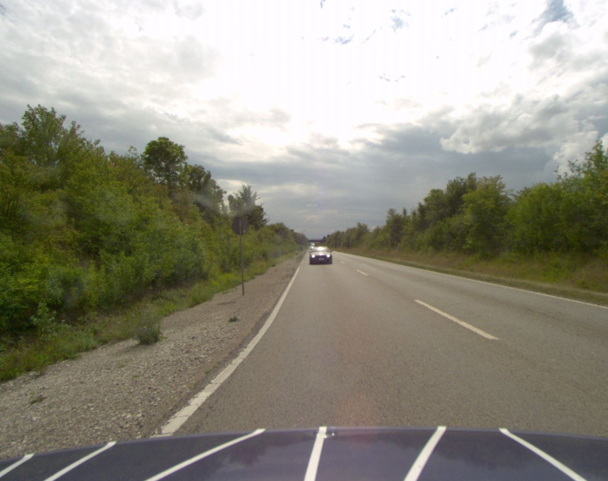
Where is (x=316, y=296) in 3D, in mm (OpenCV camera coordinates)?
(458, 1809, 11307)

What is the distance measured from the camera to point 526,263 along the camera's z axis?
17119 mm

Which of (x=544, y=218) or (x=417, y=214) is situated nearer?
(x=544, y=218)

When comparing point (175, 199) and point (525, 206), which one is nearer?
point (525, 206)

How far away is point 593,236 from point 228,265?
1744cm

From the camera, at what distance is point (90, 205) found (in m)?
11.9

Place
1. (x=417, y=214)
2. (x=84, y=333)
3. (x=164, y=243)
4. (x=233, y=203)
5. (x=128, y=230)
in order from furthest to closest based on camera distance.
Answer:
1. (x=233, y=203)
2. (x=417, y=214)
3. (x=164, y=243)
4. (x=128, y=230)
5. (x=84, y=333)

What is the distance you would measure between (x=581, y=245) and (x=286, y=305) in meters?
13.0

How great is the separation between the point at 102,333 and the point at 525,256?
18.6m

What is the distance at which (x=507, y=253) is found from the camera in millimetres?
19174

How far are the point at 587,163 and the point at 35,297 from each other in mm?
19616

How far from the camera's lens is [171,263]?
40.6 feet

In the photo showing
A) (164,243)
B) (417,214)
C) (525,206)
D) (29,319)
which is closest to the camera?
(29,319)

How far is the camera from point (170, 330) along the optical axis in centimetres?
799

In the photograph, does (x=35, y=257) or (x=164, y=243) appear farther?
(x=164, y=243)

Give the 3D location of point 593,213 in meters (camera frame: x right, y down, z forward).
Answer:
(12.62, -1.18, 14.57)

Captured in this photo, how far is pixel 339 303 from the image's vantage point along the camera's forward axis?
9690mm

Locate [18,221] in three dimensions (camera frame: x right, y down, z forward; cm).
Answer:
(-750, -48, 978)

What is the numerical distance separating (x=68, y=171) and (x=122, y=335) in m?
9.96

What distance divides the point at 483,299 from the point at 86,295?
31.7 ft

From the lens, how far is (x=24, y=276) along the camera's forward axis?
7.68 m

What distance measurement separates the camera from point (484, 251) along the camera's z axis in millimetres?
21769

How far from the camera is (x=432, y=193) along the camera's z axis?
38280 mm
